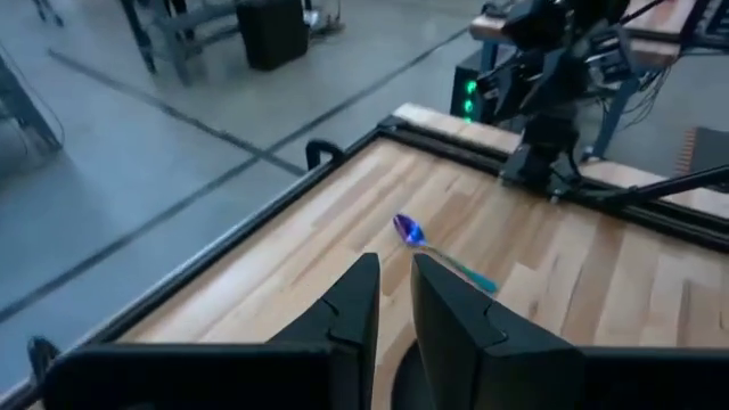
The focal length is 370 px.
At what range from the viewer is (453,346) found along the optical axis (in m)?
0.070

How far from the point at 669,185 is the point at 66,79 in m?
4.994

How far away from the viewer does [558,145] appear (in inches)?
26.60

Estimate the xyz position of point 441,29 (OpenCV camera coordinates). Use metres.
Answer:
(0.945, -2.275, 4.663)

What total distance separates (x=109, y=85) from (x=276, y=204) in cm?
395.9

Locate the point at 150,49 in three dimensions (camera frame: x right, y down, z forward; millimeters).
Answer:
(-2169, -1592, 3668)

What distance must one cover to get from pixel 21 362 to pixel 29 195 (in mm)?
1334

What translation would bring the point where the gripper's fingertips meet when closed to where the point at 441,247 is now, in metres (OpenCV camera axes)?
(0.118, 0.049, 0.529)

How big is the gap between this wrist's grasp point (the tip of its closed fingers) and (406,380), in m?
0.408

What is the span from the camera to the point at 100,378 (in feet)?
0.116

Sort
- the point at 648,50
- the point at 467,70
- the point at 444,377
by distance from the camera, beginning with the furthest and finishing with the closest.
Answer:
the point at 467,70 > the point at 648,50 > the point at 444,377

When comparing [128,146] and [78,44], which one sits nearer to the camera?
[128,146]

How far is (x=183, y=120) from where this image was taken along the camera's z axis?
119.55 inches

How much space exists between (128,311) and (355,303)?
60.0 cm

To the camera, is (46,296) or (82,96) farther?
(82,96)

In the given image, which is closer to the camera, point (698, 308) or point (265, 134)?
point (698, 308)

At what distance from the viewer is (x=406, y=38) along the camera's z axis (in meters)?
4.437

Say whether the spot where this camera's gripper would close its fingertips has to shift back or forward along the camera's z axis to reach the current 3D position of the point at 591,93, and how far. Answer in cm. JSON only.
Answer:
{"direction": "forward", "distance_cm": 31.9}

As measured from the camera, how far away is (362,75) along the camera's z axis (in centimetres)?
363.0

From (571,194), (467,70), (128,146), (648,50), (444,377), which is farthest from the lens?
(128,146)

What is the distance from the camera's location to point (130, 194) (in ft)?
7.601

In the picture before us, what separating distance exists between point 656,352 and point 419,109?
1.014 m

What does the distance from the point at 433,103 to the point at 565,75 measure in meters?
2.813

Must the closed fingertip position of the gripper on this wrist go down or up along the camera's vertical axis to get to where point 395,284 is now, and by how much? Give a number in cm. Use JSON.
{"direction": "down", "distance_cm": 10.1}

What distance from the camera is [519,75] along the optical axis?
48.5 cm

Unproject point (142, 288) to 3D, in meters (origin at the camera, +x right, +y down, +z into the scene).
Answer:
(-1.074, 0.386, 1.754)

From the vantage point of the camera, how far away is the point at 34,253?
1.959 m
